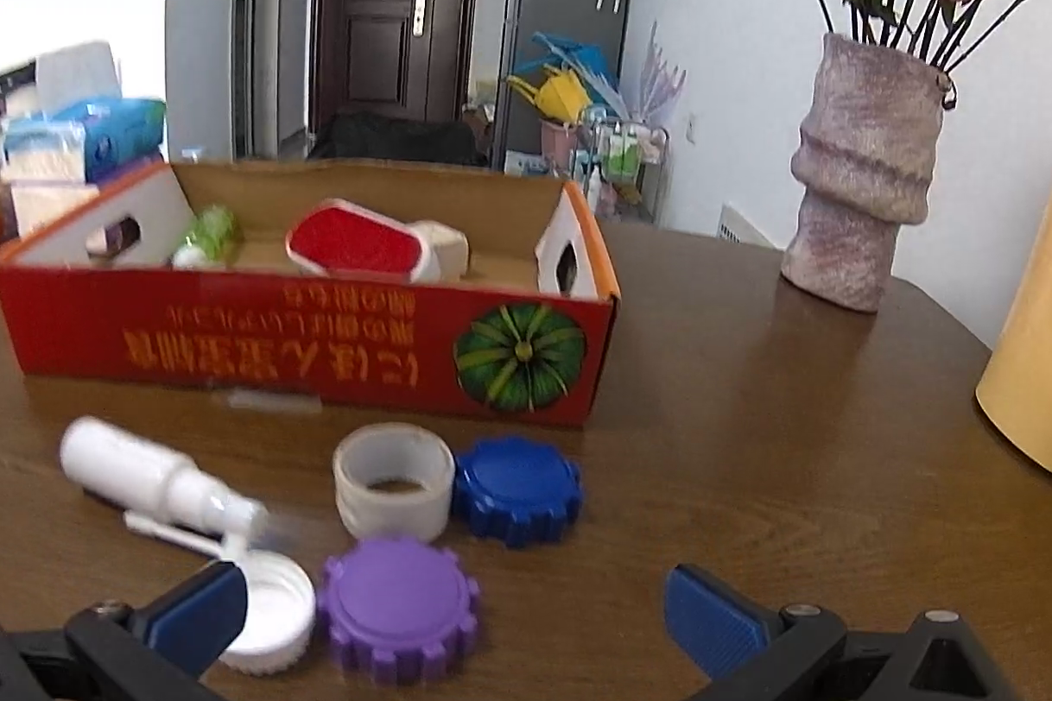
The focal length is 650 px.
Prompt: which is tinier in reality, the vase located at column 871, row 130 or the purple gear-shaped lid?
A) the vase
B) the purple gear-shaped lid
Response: B

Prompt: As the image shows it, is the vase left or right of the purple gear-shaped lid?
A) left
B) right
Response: B

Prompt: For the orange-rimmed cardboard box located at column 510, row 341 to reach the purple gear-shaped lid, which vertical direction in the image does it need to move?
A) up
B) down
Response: B

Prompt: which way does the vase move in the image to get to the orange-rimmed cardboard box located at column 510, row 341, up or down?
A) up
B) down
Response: B

